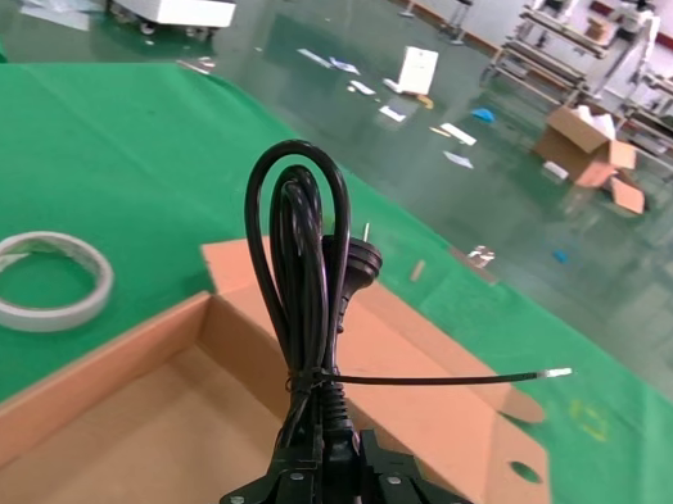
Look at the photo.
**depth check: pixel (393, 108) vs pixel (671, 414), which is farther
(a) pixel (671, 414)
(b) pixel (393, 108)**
(b)

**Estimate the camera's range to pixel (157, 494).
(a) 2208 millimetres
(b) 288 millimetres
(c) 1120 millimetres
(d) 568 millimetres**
(b)

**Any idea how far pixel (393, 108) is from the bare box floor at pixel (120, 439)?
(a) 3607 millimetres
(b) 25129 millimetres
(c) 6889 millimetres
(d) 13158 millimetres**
(a)

